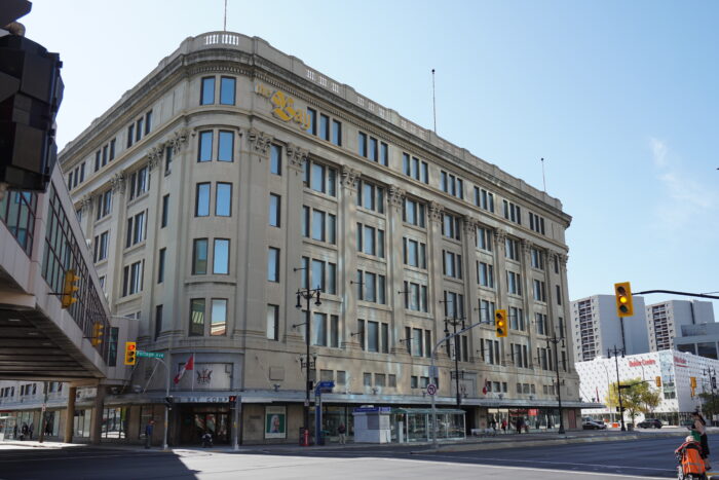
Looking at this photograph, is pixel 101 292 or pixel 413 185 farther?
pixel 413 185

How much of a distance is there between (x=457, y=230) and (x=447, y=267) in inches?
210

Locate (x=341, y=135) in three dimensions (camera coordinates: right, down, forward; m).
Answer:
(-1.67, -9.74, 60.41)

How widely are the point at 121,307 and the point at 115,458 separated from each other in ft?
88.2

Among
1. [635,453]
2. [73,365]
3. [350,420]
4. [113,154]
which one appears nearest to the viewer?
[635,453]

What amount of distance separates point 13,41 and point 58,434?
6949 centimetres

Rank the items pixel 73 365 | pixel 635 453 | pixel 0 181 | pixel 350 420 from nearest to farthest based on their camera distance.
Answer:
pixel 0 181, pixel 635 453, pixel 73 365, pixel 350 420

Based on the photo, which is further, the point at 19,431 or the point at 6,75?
the point at 19,431

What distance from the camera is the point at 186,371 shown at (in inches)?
1849

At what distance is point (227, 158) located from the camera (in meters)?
51.8

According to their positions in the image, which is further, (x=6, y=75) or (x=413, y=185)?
(x=413, y=185)

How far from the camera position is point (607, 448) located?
136 feet

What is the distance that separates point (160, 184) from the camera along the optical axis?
5509cm

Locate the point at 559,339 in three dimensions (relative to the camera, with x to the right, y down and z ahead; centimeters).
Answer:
(2366, 1180, 7694)

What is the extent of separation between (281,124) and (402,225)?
17219 mm

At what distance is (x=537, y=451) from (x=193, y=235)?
29.0m

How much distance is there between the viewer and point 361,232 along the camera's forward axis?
60.9m

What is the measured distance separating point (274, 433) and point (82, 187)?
37333 mm

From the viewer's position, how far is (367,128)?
62938 millimetres

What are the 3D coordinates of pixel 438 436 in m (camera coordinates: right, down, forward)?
(6.23, 15.55, 51.50)

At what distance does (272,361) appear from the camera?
1944 inches

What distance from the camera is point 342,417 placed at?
53906 mm

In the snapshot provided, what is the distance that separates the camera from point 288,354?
50.6m
